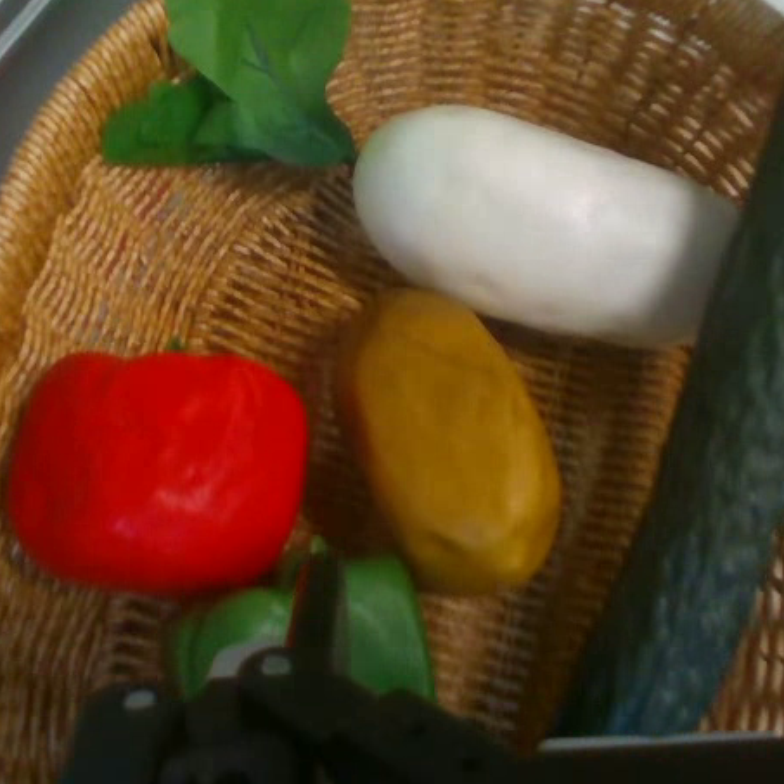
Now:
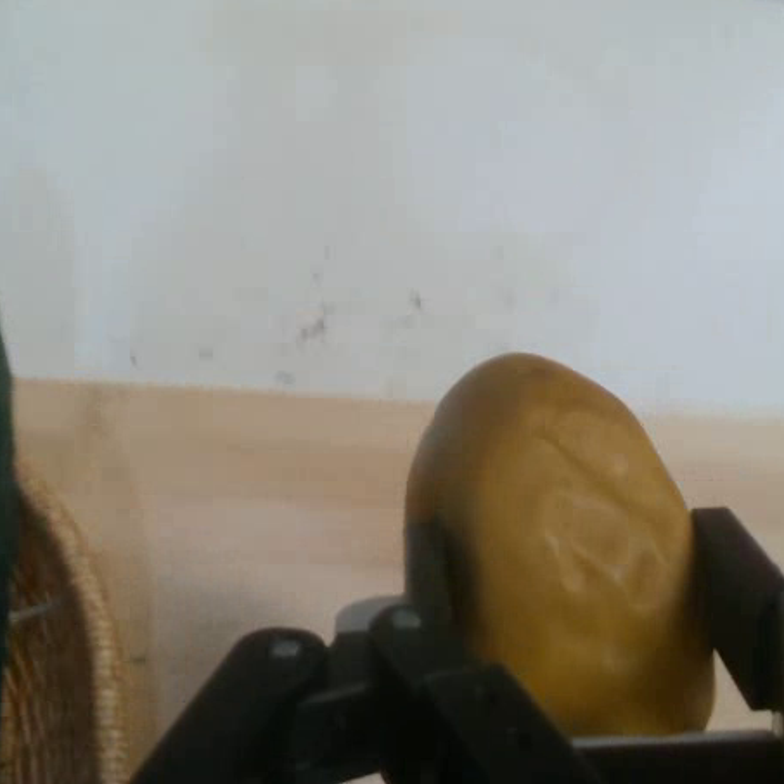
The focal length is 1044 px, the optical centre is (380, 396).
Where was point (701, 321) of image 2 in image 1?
out of view
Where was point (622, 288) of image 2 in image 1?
out of view
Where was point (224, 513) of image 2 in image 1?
out of view
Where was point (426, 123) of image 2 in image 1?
out of view
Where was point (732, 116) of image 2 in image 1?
out of view
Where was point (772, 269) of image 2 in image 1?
out of view
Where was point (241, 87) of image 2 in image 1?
out of view
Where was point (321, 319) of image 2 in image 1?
out of view
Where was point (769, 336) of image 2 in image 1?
out of view
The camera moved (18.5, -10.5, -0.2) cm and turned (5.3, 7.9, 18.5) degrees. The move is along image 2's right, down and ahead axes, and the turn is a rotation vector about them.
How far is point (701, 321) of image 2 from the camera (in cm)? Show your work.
Same point in image 1: out of view, so can't triangulate
Estimated depth ~ 44.5 cm
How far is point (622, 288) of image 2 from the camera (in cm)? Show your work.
Same point in image 1: out of view, so can't triangulate
Estimated depth ~ 44.8 cm
